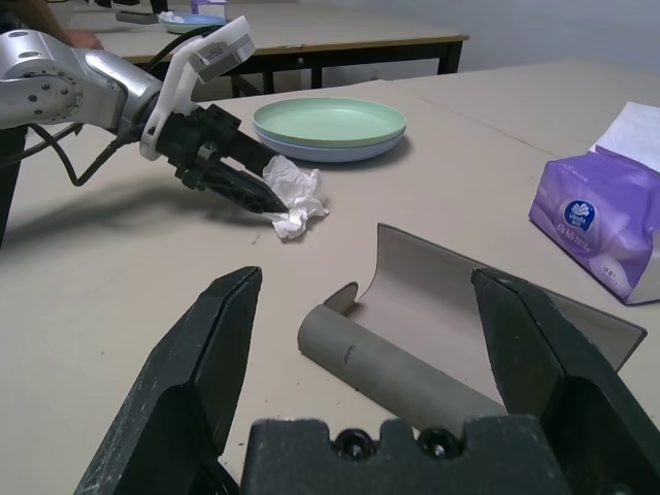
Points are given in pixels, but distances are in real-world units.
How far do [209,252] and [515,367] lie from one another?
262mm

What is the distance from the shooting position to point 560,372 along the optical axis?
78 millimetres

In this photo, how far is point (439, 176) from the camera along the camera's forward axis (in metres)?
0.447

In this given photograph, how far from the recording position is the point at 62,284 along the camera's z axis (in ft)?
0.922

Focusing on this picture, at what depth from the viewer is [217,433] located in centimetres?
8.7

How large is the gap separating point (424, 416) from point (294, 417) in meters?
0.065

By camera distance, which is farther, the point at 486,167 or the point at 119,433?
the point at 486,167

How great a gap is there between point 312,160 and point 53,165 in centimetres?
28.0

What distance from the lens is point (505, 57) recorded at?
1.682 meters

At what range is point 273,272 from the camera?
30.2 cm

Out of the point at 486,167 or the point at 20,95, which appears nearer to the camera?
the point at 20,95

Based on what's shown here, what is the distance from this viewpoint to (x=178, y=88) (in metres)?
0.309

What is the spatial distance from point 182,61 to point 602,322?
1.040 ft

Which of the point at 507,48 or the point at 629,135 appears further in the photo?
the point at 507,48

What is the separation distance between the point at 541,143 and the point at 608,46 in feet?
3.825

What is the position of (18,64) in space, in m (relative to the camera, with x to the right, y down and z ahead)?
(-0.209, -0.125, 0.276)

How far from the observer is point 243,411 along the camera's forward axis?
0.208m

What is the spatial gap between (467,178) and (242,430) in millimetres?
355

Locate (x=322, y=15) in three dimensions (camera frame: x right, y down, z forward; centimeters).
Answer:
(-0.7, -91.9, 160.6)

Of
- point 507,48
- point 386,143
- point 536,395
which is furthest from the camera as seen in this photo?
point 507,48

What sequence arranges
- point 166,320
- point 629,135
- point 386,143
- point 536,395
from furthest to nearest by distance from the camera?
point 386,143 > point 629,135 > point 166,320 > point 536,395

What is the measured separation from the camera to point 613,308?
28.0cm

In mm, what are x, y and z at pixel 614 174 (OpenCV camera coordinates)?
(224, -56, 312)
